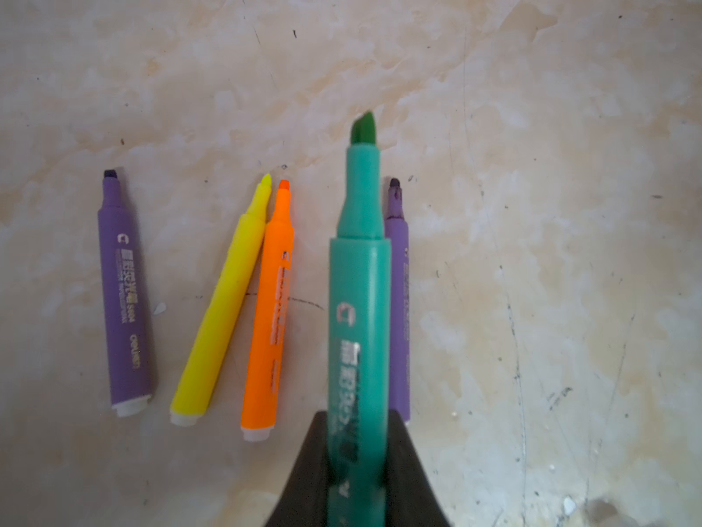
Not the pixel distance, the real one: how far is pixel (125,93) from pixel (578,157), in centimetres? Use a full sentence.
Taking depth into account, pixel (125,93) and pixel (578,157) are 28.6 centimetres apart.
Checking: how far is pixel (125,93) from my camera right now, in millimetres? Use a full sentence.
In camera coordinates, pixel (125,93) has a depth of 188 millimetres.
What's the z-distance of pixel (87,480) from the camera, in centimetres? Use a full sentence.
Pixel (87,480) sits 14.0 centimetres from the camera.
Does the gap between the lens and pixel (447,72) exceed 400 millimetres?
nope
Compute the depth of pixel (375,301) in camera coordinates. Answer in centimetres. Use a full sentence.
Pixel (375,301) appears at a camera distance of 6.5 centimetres.
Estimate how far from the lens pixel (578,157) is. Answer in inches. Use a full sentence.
Seen from the camera, pixel (578,157) lies at a depth of 7.1 inches.
